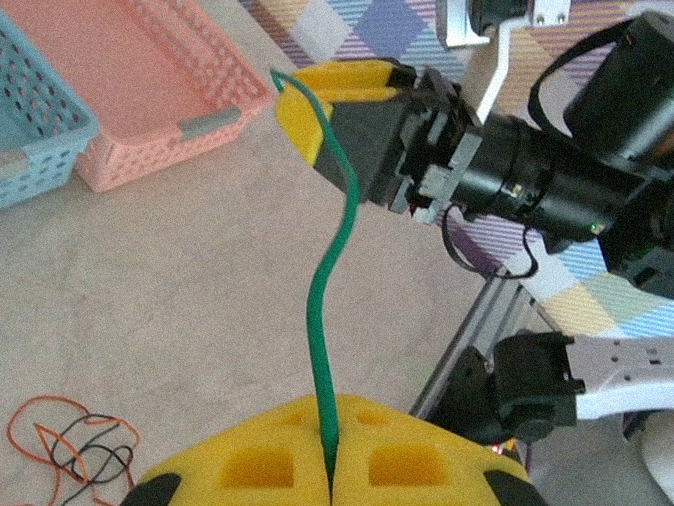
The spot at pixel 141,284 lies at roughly 15.8 in from the camera.
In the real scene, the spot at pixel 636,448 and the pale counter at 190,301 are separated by 22.5 in, point to point.
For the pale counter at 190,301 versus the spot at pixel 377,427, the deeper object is the pale counter at 190,301.
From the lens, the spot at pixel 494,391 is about 18.3 in away.
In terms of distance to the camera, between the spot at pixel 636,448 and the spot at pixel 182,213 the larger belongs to the spot at pixel 636,448.
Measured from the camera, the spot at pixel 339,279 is 21.4 in away.
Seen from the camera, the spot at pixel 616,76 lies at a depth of 8.9 in.
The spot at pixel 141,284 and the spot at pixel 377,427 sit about 14.5 in from each other.
